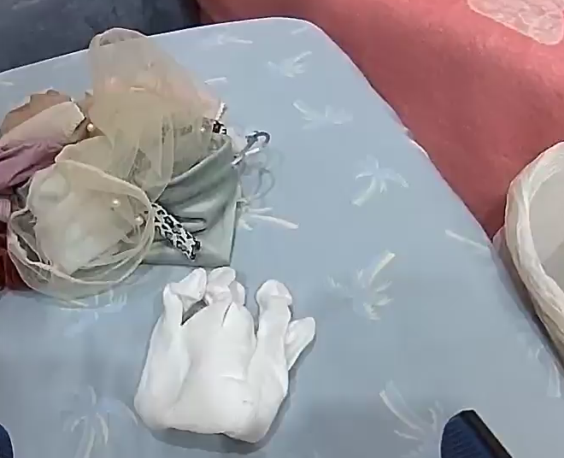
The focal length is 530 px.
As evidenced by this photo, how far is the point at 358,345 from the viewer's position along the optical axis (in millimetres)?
275

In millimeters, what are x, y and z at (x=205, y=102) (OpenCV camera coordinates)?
(-48, -82, 330)

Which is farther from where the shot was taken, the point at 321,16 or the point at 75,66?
the point at 321,16

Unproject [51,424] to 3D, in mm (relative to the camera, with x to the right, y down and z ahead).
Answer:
(-118, 101, 240)

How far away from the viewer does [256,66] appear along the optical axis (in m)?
0.480

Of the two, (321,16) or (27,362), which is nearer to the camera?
(27,362)

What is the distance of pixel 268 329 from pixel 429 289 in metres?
0.100

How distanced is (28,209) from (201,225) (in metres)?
0.105

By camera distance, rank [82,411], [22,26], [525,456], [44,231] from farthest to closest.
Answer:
[22,26], [44,231], [82,411], [525,456]

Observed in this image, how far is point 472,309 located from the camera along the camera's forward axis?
28.8cm

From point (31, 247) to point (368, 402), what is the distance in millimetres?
209

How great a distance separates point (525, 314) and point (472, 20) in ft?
1.018

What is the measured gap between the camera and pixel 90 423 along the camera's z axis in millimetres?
242

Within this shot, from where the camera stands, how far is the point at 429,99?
0.525m

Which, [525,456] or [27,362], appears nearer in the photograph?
[525,456]

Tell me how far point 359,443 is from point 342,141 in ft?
0.764

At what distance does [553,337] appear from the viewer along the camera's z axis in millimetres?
268

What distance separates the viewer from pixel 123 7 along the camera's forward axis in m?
0.754

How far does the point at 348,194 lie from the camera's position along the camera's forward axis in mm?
357

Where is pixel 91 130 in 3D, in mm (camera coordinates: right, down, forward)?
(-120, -65, 316)

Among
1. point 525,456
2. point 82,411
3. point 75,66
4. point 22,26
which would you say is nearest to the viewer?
point 525,456

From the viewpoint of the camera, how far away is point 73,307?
29.3 cm

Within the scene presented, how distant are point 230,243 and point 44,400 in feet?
0.471
